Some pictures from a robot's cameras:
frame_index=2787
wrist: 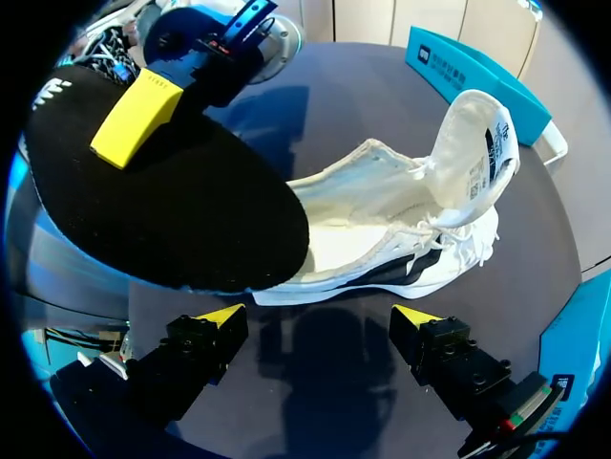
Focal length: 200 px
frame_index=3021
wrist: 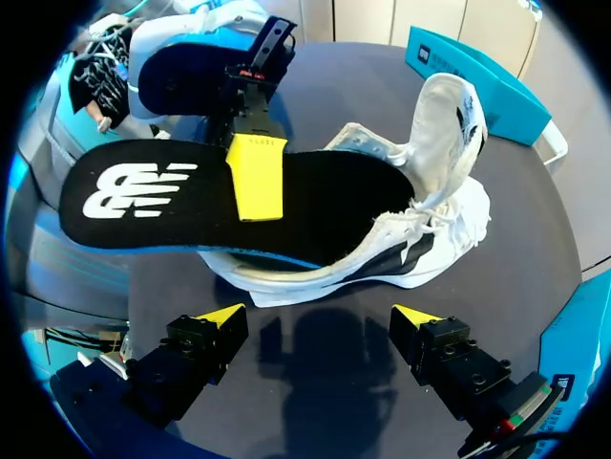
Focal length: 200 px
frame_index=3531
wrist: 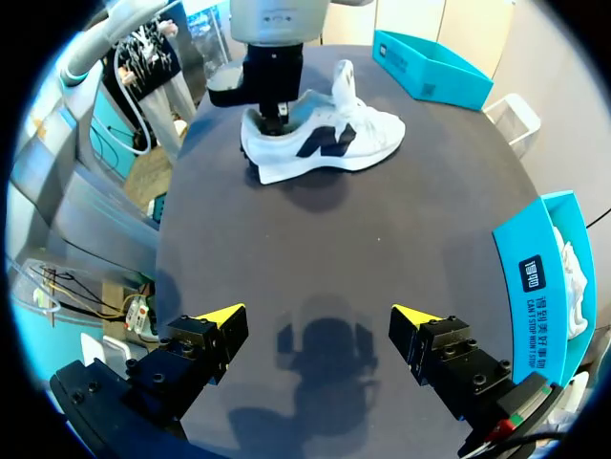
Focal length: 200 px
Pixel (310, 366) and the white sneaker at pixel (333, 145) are 32.0 centimeters apart.
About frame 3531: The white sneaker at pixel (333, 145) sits 28.5 centimeters from the camera.
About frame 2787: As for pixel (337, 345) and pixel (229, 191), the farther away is pixel (337, 345).
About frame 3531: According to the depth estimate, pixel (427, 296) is 25.4 centimeters from the camera.
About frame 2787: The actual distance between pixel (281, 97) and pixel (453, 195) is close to 36.3 centimeters.
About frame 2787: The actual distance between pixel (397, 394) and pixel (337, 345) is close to 9.0 centimeters.
